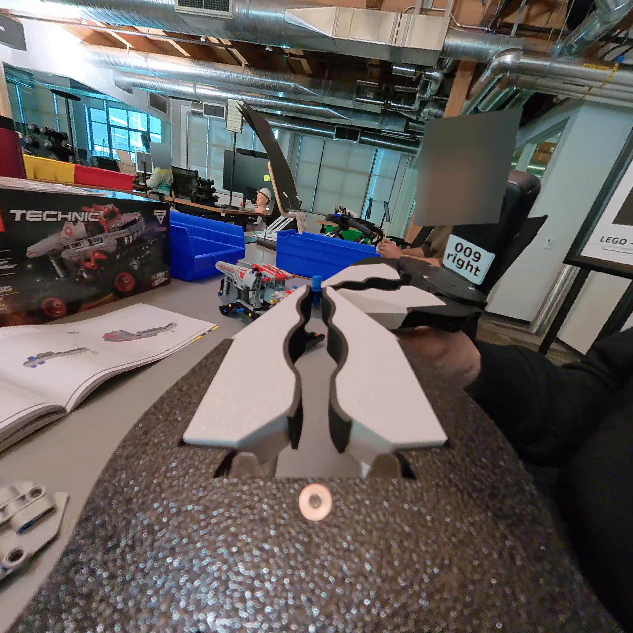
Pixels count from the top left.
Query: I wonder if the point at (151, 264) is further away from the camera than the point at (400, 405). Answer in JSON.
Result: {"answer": true}
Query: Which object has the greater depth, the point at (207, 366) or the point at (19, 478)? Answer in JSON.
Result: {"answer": "point at (19, 478)"}
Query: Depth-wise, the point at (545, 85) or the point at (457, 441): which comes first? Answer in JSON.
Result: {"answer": "point at (457, 441)"}
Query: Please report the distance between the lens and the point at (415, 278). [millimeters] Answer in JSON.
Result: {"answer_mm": 214}
